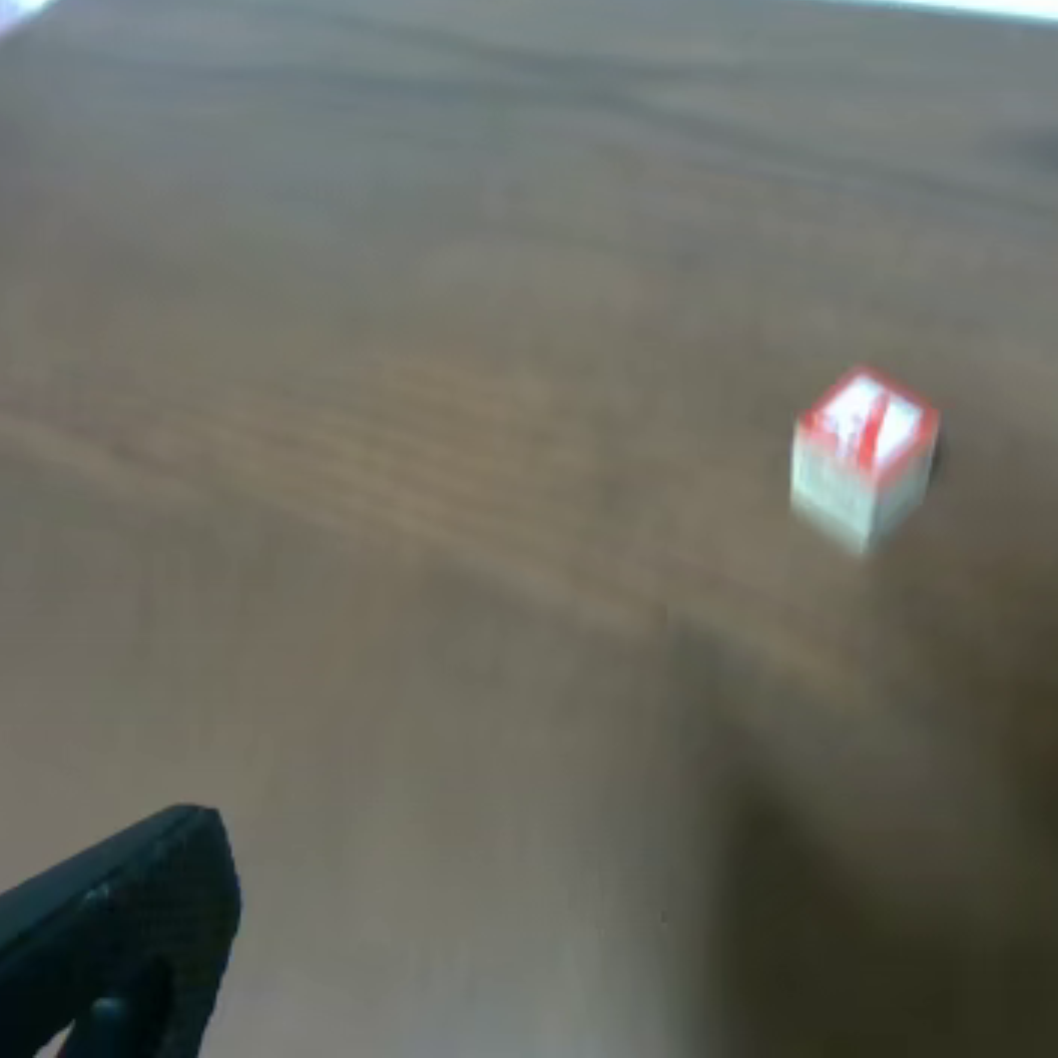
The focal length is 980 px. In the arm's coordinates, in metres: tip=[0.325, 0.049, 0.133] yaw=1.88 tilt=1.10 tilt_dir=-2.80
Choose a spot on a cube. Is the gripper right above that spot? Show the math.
Cube: pixel (870, 428)
Where the gripper would land: below the picture
Offset right in the picture ~ 0.048 m
Offset up in the picture ~ 0.150 m
Picture right, in the arm's axes = (cos(yaw), sin(yaw)) = (cos(1.88), sin(1.88)) = (-0.304, 0.953)
Picture up, in the arm's axes = (-sin(yaw), cos(yaw)) = (-0.953, -0.304)
Move = offset right * picture right + offset up * picture up = 0.048 * (-0.304, 0.953) + 0.150 * (-0.953, -0.304) = (-0.158, 0.000) m
New position = tip + move = (0.325, 0.049) + (-0.158, 0.000) = (0.167, 0.049) m
Length of the move = sqrt((-0.158)**2 + 0.000**2) = 0.158 m
Lined up (within 0.02 m)? 0.158 >= 0.02, so no
